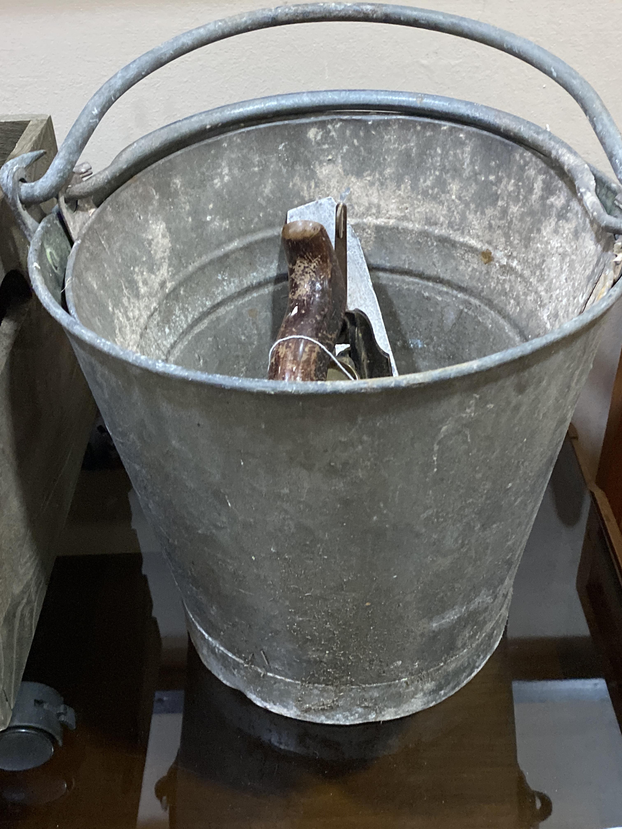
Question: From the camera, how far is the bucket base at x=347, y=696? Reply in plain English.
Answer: Somewhere near 64.0 centimeters.

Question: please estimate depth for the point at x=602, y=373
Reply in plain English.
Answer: The point at x=602, y=373 sits about 84.8 centimeters away.

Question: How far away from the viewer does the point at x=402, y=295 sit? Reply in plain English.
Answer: 73.3 centimeters, roughly.

